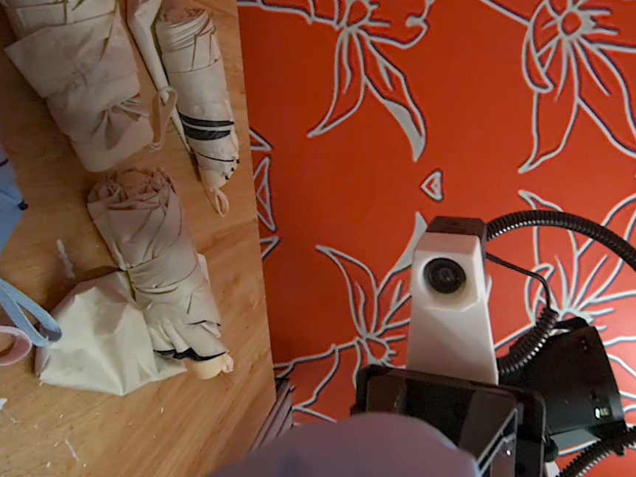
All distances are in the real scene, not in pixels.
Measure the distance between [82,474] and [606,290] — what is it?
0.689 metres

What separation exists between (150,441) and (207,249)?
0.626 ft

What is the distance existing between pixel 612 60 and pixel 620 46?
20mm

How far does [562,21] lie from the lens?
2.151 ft

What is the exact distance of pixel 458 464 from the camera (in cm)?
8.7

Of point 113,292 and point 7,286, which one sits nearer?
point 7,286

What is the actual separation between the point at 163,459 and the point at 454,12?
24.81 inches

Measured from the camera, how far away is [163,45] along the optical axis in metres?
0.448

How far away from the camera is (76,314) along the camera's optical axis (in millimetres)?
325

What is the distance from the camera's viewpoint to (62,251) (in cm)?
34.1

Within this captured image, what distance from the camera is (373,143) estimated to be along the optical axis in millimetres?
744

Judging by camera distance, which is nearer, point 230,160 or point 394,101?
point 230,160

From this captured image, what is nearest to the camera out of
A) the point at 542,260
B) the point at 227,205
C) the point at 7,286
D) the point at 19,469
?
the point at 7,286

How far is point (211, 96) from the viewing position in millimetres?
479

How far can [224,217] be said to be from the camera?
23.63 inches

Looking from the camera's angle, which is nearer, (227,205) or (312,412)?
(227,205)

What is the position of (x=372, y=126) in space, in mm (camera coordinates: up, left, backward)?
(160, -85, -740)

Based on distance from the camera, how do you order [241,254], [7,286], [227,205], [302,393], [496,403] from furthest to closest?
1. [302,393]
2. [241,254]
3. [227,205]
4. [7,286]
5. [496,403]

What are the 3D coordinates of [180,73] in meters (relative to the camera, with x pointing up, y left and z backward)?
(0.141, 0.121, -0.458)

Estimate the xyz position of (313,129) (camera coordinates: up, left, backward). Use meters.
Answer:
(0.158, 0.002, -0.759)

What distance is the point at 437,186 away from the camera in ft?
2.407

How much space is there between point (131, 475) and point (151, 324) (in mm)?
111

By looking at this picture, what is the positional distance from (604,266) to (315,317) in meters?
0.448
